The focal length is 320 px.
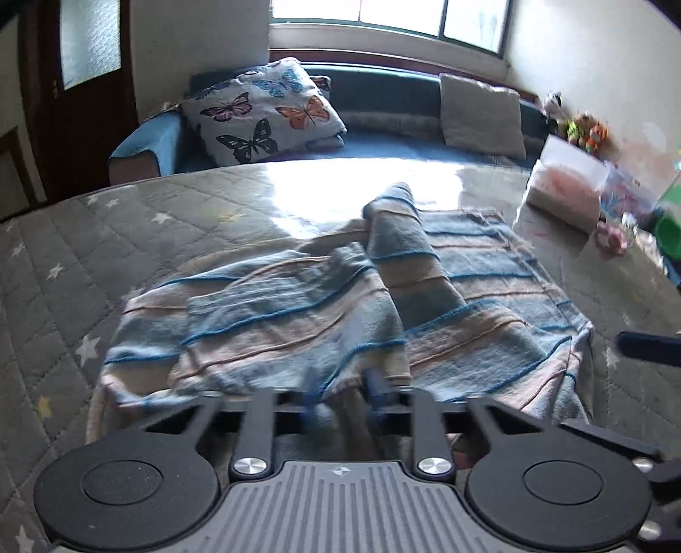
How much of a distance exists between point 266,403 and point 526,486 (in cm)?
7.6

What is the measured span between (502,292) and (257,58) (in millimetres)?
1734

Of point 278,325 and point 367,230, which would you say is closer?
point 278,325

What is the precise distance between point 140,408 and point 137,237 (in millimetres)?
208

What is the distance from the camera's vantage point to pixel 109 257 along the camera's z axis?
9.69 inches

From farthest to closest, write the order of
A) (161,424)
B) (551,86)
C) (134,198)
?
(551,86), (134,198), (161,424)

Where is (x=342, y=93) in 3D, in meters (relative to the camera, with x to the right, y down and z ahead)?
(-0.005, -1.073, 1.402)

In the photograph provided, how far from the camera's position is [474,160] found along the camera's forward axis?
1.468 m

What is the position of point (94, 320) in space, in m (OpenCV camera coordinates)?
(-0.199, 0.016, 0.195)

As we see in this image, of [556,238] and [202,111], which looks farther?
[202,111]

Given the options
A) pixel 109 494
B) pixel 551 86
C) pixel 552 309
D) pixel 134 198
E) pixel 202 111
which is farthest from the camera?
pixel 551 86

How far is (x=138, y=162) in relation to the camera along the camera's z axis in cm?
80.4

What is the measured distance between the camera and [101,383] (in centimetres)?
14.5

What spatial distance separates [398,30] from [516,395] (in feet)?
8.792

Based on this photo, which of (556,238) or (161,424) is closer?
(161,424)

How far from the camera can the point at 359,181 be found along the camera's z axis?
0.371m

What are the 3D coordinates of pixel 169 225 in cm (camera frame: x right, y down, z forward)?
(-17.9, -7.7, 28.6)

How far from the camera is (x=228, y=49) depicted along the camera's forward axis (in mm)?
1184

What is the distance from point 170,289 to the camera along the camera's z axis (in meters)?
0.201

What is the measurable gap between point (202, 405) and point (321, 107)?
4.663ft

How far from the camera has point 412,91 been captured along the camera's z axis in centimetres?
145.0

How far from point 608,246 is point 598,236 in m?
0.023

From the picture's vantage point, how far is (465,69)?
1.965 m
